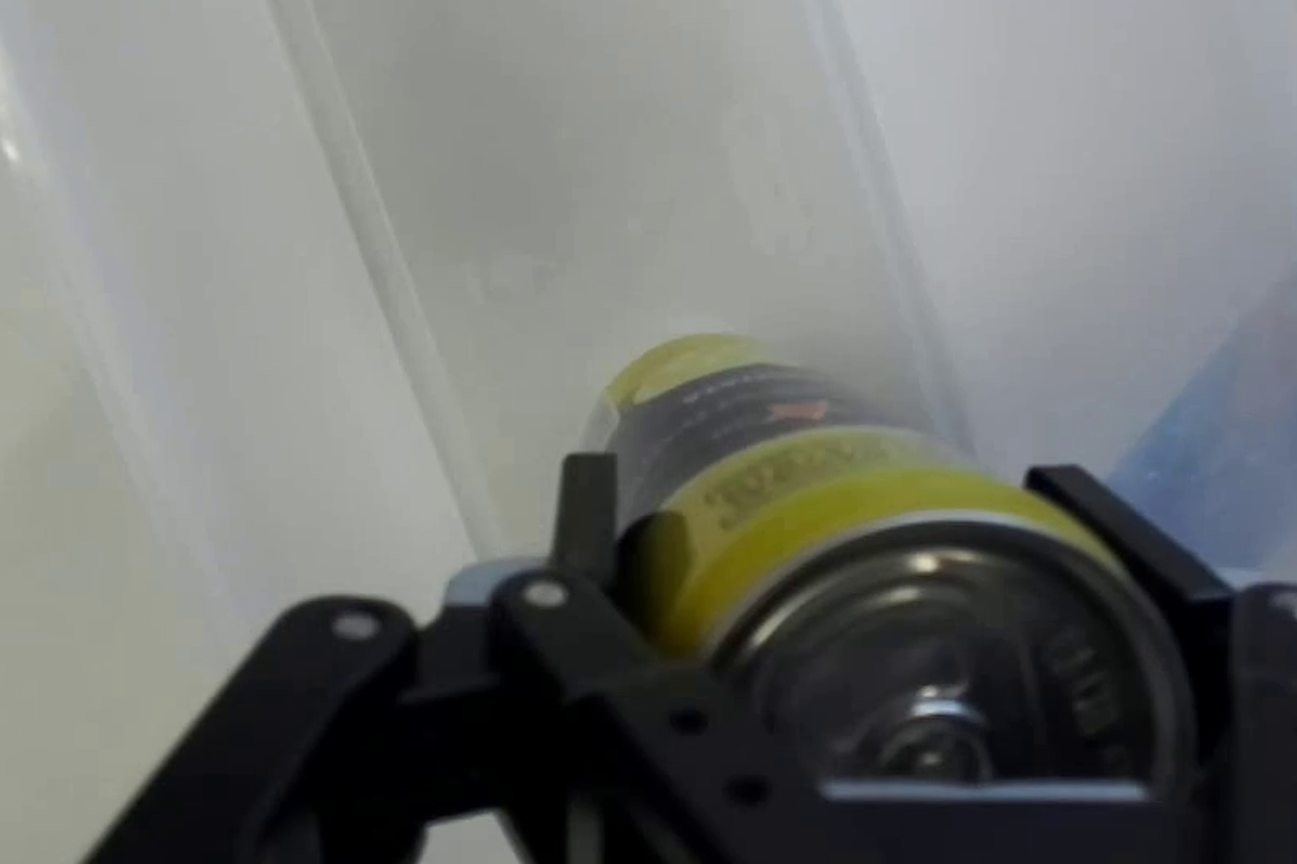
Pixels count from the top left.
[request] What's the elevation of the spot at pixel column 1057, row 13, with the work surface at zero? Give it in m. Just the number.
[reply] 0.000
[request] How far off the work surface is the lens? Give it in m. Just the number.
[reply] 0.282
